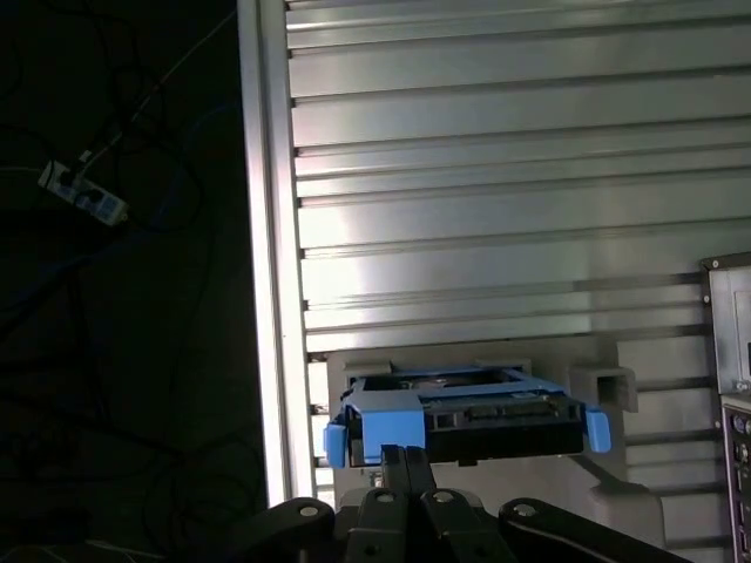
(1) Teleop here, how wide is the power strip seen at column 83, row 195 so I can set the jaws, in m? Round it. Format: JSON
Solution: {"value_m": 0.08}
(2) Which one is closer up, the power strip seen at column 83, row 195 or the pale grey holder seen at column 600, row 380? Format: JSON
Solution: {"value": "pale grey holder"}
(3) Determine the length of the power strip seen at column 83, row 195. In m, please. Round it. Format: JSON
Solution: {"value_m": 0.25}
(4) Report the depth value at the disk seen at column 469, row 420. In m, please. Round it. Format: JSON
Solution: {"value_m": 0.20}
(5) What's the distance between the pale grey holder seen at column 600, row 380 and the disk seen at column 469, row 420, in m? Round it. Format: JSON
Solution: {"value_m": 0.17}
